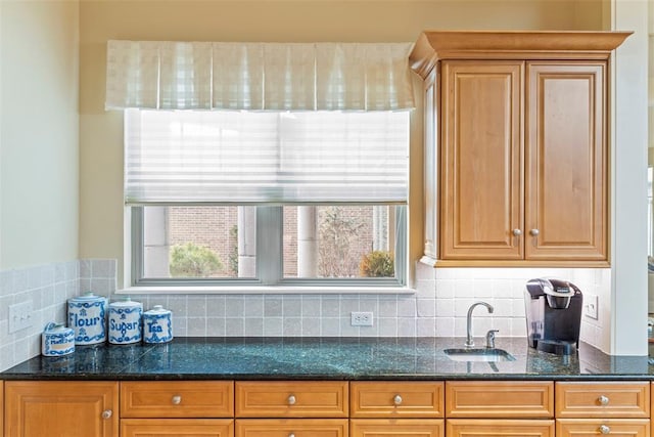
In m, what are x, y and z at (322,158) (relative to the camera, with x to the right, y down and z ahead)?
(-0.02, -0.32, 2.73)

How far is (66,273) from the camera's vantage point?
2.56 metres

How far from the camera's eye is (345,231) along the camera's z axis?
2861 mm

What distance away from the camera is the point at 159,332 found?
8.50ft

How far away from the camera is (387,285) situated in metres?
2.82

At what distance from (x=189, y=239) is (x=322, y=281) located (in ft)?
2.57

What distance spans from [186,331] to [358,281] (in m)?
0.97

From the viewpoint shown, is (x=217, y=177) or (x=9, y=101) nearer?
(x=9, y=101)

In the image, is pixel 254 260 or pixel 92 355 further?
pixel 254 260

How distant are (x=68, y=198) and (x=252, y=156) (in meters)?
0.96

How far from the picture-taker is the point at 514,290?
2.72m

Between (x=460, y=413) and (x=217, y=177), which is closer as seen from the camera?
(x=460, y=413)

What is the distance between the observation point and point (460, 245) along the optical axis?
236cm

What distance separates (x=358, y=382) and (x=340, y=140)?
126cm

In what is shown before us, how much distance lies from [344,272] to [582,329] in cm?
128

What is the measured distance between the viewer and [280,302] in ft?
8.95

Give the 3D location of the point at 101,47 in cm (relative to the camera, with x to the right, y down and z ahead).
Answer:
(-120, -91, 270)

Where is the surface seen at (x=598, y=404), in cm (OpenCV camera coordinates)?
(112, 77, 209)

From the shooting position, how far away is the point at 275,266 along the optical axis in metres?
2.83

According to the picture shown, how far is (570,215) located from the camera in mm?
2344

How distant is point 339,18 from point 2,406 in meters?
2.40
